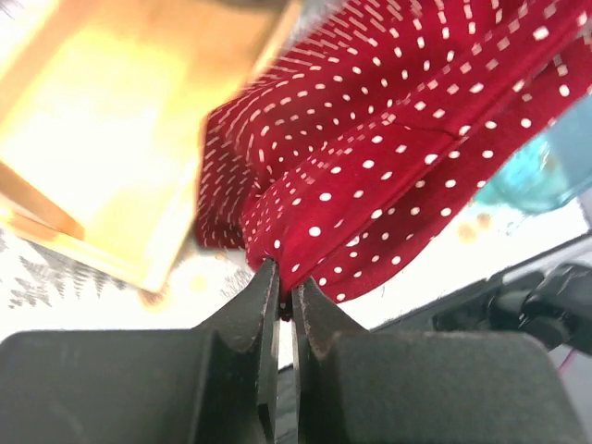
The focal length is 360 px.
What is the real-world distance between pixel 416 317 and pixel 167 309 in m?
0.299

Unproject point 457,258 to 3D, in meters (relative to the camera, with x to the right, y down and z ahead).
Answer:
(0.229, 0.045, 0.490)

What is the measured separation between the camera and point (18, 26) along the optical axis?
355 mm

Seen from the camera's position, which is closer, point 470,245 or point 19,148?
point 19,148

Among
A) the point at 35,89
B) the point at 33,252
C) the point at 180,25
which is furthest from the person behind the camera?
the point at 180,25

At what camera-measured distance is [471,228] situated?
50.7 cm

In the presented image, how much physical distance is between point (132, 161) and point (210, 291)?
0.167 meters

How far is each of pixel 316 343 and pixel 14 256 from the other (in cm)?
39.4

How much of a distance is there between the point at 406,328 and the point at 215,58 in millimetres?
413

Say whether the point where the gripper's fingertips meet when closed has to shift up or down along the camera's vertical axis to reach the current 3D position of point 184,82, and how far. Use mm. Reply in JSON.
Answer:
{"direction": "up", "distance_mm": 190}

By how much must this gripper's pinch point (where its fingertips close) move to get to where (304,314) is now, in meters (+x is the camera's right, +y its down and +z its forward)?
(0.005, 0.004, -0.061)

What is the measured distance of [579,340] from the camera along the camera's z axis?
36.3cm

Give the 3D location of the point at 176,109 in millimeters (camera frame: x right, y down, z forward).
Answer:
(-132, -136, 425)

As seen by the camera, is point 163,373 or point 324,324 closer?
point 163,373

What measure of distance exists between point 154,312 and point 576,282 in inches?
17.28

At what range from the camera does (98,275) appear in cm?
36.8

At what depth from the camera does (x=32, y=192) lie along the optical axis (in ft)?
0.826

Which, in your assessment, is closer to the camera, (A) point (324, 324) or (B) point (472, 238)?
(A) point (324, 324)

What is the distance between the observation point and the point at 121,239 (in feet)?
1.240

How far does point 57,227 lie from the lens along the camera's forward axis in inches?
12.26

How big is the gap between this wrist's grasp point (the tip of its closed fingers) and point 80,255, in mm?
250

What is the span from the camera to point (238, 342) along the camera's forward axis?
2.66 inches

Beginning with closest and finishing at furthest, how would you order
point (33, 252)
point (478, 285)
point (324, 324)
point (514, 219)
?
1. point (324, 324)
2. point (33, 252)
3. point (478, 285)
4. point (514, 219)

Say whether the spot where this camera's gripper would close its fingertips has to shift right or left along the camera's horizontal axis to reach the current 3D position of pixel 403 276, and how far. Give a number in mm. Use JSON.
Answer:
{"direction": "right", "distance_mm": 148}

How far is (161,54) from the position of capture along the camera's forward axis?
435 millimetres

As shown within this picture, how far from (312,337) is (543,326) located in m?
0.409

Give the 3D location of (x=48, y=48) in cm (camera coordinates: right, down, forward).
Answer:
(-26.1, -19.2, 38.9)
